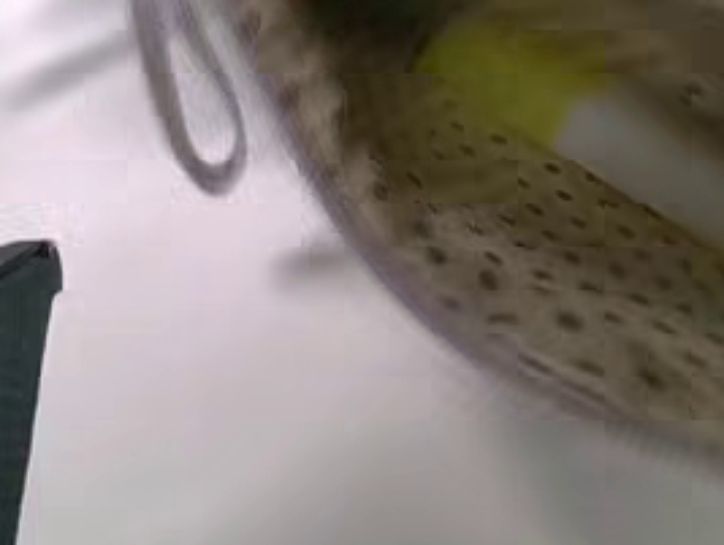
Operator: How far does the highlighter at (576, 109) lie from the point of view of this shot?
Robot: 0.229 m
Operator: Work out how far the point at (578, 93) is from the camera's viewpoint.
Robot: 0.229 m
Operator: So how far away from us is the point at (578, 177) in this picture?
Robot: 0.225 m
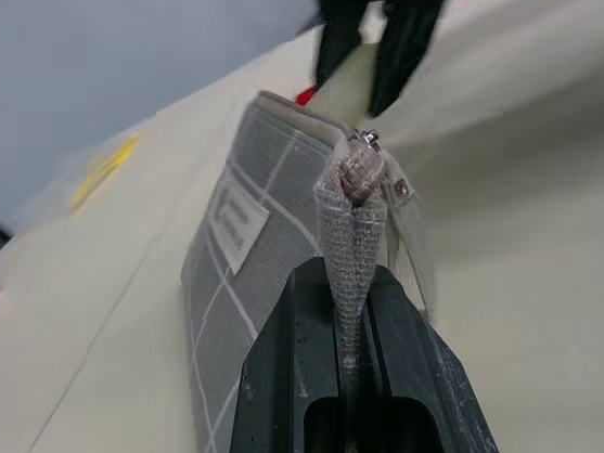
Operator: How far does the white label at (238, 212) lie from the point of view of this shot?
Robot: 0.189 m
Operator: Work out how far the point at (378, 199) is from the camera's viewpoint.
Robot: 0.072 m
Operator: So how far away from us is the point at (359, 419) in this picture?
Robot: 0.065 m
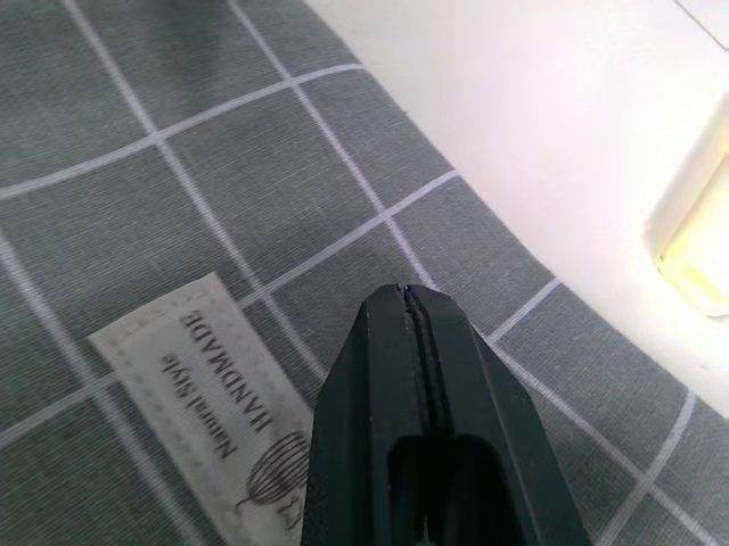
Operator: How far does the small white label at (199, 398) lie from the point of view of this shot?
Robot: 0.087 m
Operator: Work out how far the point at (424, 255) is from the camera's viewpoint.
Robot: 0.110 m
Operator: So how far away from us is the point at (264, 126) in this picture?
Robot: 0.113 m
